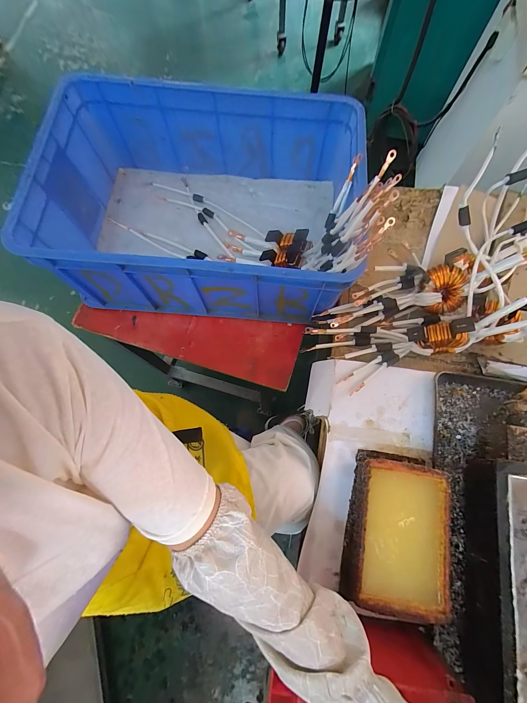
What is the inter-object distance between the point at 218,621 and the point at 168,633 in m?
0.196

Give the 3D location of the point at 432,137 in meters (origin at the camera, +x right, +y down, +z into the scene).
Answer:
(0.827, -1.028, 1.370)

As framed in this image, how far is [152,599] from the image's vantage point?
1.229 ft

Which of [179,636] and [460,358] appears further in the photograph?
[179,636]

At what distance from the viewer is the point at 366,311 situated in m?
0.537

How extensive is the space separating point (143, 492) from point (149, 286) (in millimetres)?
440

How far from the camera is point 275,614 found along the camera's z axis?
249 mm

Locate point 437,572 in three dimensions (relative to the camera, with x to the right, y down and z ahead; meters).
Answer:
(0.251, 0.320, 0.360)

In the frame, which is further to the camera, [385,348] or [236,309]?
[236,309]

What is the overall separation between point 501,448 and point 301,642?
0.406 meters

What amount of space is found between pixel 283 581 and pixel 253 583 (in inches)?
1.56

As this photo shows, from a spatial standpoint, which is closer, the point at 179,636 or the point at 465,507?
the point at 465,507

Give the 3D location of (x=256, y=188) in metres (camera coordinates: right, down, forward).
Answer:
(-0.014, -0.415, 0.739)

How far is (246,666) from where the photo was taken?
3.122 ft

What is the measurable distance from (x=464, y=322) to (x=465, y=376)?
0.122 metres

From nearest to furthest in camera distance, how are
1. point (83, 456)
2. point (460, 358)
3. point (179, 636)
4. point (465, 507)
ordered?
point (83, 456) → point (465, 507) → point (460, 358) → point (179, 636)

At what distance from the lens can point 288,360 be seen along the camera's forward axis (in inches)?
23.54

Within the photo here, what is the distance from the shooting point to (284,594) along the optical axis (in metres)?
0.261

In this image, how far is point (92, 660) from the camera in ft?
3.178

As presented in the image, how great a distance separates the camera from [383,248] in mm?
638

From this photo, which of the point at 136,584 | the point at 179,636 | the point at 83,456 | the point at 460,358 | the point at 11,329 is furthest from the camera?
the point at 179,636

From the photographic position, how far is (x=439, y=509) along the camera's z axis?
38.9cm
